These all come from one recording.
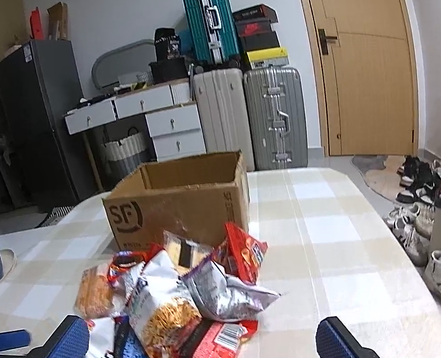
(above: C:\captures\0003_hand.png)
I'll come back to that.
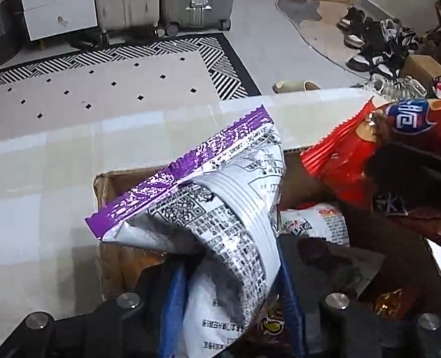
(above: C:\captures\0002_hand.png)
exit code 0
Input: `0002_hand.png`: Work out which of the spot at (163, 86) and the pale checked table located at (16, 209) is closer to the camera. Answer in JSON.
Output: {"estimate": "pale checked table located at (16, 209)"}
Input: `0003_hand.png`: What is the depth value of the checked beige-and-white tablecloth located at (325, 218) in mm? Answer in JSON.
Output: {"estimate_mm": 435}
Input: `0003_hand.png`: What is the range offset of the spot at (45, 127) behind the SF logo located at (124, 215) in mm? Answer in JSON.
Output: {"estimate_mm": 1449}
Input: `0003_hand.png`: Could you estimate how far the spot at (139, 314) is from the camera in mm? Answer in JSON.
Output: {"estimate_mm": 224}
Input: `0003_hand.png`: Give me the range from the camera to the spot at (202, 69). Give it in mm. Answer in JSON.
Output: {"estimate_mm": 1788}
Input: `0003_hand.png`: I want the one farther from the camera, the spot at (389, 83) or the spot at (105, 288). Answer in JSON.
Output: {"estimate": "spot at (389, 83)"}
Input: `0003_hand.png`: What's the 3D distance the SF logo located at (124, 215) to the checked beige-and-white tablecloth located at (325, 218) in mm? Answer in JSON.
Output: {"estimate_mm": 319}
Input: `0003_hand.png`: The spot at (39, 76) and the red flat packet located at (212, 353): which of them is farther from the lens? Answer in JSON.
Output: {"estimate": "spot at (39, 76)"}
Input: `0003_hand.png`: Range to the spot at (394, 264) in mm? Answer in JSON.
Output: {"estimate_mm": 301}
